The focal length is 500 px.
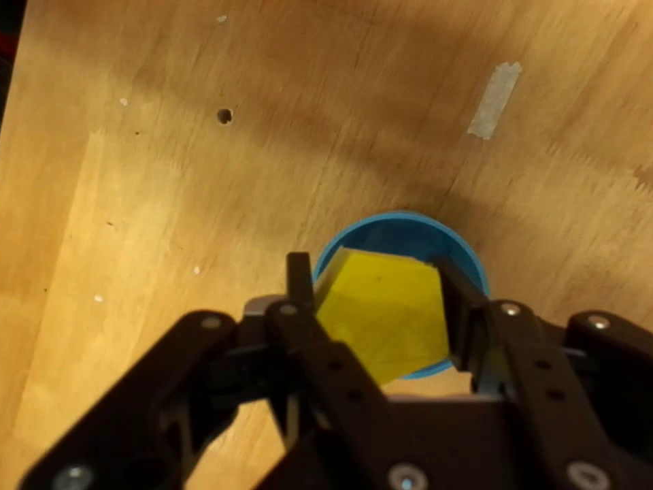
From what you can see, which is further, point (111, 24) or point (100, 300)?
point (100, 300)

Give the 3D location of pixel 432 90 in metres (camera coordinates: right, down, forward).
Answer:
(0.059, -0.087, 0.287)

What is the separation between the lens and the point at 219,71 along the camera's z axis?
1.002ft

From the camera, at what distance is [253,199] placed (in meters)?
0.317

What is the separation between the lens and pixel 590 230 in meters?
0.287

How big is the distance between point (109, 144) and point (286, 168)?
0.406 ft

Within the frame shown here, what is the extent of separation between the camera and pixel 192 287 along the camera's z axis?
336mm

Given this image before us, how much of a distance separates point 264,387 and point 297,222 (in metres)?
0.202

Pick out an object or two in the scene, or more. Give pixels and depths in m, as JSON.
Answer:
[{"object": "yellow cube", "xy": [387, 316], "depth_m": 0.151}]

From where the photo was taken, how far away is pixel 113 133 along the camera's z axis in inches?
12.80

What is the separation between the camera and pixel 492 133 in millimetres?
285

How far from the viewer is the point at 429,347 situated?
0.498 feet

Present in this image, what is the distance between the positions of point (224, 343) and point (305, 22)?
23.7 centimetres

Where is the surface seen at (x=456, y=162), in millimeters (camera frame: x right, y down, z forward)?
(74, -47, 291)

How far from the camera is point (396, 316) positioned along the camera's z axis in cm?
15.2

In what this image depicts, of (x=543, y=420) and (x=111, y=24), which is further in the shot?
(x=111, y=24)

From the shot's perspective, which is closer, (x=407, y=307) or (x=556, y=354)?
(x=556, y=354)

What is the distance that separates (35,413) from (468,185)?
1.209 feet
